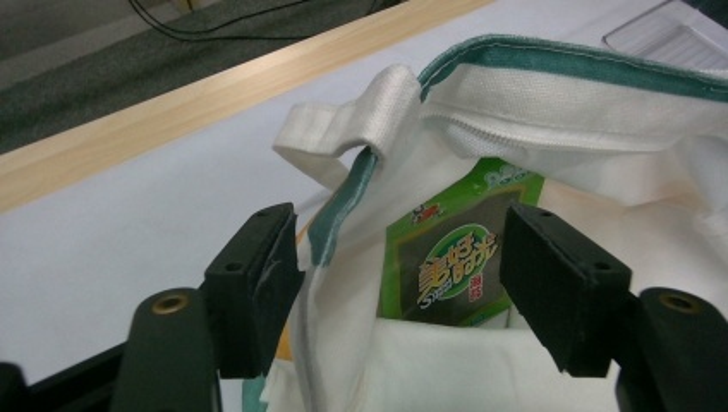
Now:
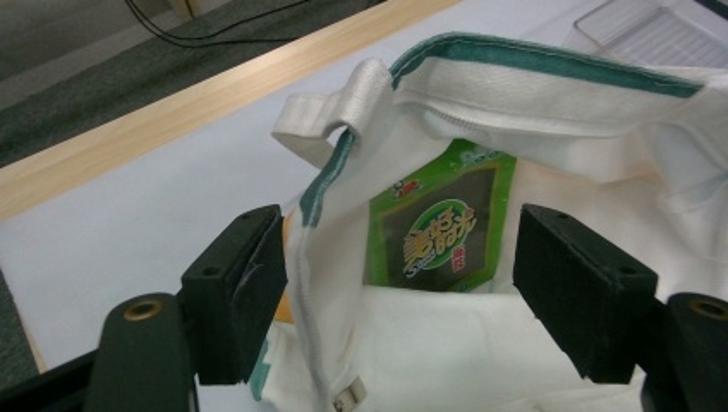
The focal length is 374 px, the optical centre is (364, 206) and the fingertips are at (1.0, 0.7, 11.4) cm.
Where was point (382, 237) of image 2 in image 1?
[396, 266]
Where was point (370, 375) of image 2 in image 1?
out of view
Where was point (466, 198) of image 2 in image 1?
[487, 223]
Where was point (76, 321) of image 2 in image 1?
[49, 345]
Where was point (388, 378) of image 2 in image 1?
out of view
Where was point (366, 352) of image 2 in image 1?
[377, 395]
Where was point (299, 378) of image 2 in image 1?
out of view
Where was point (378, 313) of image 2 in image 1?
[390, 349]
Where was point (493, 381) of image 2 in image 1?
out of view
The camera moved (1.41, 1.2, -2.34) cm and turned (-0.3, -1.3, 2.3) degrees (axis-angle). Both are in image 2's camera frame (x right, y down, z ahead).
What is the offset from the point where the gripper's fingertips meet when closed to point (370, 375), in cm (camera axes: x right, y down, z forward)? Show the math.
Match in image 1: out of view, so can't triangulate
Depth by eye ≈ 21.1 cm
Right of the camera = (x − centre x) × depth ÷ focal length = (370 − 364) × 21.1 ÷ 374 = 0.3 cm
Down from the camera = (y − centre y) × depth ÷ focal length = (375 − 206) × 21.1 ÷ 374 = 9.5 cm
From the fingertips = (right, down, depth) − fingertips = (0.3, 9.5, 21.1) − (1.0, 0.7, 11.4) = (-0.7, 8.8, 9.7) cm
Would closing now pinch that exact spot? no
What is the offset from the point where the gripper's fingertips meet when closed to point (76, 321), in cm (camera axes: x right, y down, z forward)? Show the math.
Match in image 1: (49, 345)
Lens distortion: small
Corrected for the turn = (49, 345) rotated by (0.3, 1.3, -2.3) degrees = (69, 352)
Disparity in y = 352 − 321 = 31 px
Pixels from centre = 352 − 206 = 146 px
Depth = (focal length × move down − pixels from centre × move ahead) ÷ disparity = (374 × 1.2 − 146 × (-2.34)) ÷ 31 = (448.8 − (-341.64)) ÷ 31 = 790.44 ÷ 31 = 25.5 cm
Right of the camera ≈ -19.9 cm
Down from the camera ≈ 8.0 cm
From the fingertips = (right, down, depth) − fingertips = (-19.9, 8.0, 25.5) − (1.0, 0.7, 11.4) = (-20.9, 7.3, 14.1) cm
Would closing now pinch that exact spot? no
